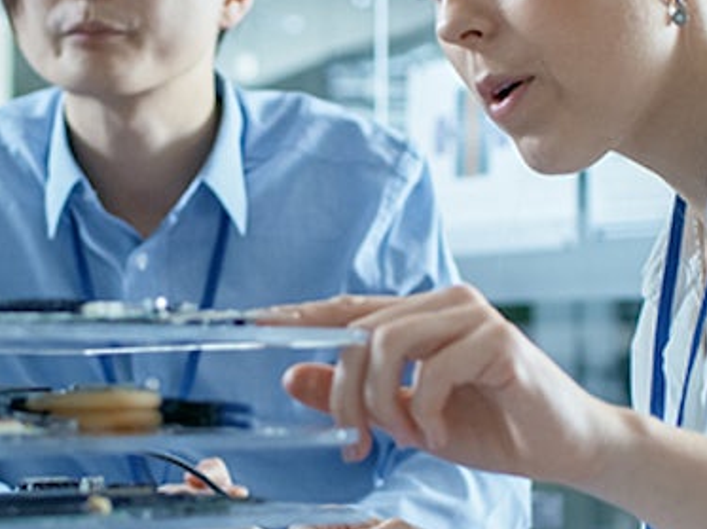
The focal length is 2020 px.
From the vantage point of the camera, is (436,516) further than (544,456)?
Yes

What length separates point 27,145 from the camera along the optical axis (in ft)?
7.77

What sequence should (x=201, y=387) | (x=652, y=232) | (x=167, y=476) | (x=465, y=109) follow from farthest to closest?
(x=465, y=109), (x=652, y=232), (x=201, y=387), (x=167, y=476)

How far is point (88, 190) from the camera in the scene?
7.53ft

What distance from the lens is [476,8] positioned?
55.7 inches

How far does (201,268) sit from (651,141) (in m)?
0.86

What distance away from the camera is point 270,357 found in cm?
224

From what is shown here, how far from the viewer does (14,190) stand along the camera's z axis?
7.62ft

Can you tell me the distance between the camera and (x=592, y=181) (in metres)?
3.63

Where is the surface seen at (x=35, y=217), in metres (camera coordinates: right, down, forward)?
(-0.36, -0.05, 2.31)

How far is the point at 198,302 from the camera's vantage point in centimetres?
227

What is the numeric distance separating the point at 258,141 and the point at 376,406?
141 centimetres

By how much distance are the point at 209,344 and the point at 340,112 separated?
4.86 feet

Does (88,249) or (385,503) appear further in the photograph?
(88,249)

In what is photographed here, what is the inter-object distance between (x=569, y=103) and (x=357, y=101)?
10.0ft

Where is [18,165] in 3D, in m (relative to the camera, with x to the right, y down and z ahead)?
(-0.39, -0.11, 2.35)

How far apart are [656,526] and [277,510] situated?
0.83 ft

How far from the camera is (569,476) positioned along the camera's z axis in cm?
106

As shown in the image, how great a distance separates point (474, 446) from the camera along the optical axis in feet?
3.43

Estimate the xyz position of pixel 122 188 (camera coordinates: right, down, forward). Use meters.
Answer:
(-0.27, -0.09, 2.35)

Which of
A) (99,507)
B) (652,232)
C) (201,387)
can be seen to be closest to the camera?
(99,507)

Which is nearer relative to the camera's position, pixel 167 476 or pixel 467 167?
pixel 167 476

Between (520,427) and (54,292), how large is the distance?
53.0 inches
